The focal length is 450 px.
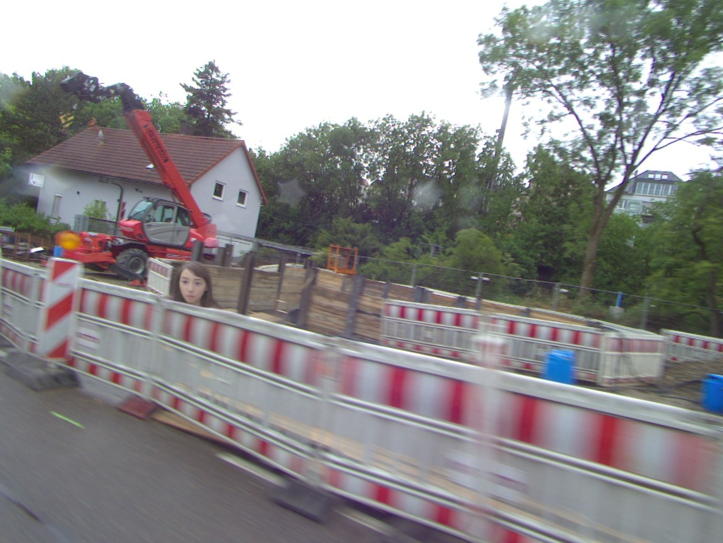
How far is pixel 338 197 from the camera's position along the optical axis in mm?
57791

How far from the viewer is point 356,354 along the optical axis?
353 inches

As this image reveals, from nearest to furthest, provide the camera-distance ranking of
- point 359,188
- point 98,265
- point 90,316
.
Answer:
point 90,316 → point 98,265 → point 359,188

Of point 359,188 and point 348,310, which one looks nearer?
point 348,310

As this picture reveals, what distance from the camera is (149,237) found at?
16732 mm

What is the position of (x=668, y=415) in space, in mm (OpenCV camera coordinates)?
(4702, 2118, 6646)

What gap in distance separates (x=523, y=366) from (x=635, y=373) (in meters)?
2.38

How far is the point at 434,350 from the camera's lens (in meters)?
8.92

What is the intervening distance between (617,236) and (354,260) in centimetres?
3064

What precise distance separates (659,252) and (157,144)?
40.8 meters

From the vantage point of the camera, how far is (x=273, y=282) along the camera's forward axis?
19045mm

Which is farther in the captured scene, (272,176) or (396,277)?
(272,176)

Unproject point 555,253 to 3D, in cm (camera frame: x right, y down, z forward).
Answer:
(1893, -166, 4307)

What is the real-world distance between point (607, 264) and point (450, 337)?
37591 millimetres

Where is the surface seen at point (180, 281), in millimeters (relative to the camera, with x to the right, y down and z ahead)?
(-4699, 254, 11723)

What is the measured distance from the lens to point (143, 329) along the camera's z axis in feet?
14.7

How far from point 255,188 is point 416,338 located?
2045 cm

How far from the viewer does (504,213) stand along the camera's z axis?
1883 inches

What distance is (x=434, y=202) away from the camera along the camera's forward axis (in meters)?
49.7

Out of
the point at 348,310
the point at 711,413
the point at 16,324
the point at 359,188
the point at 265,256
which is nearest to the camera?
the point at 16,324

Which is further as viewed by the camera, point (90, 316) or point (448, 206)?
point (448, 206)

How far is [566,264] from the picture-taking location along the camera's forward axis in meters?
43.7

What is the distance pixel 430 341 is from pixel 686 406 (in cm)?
489
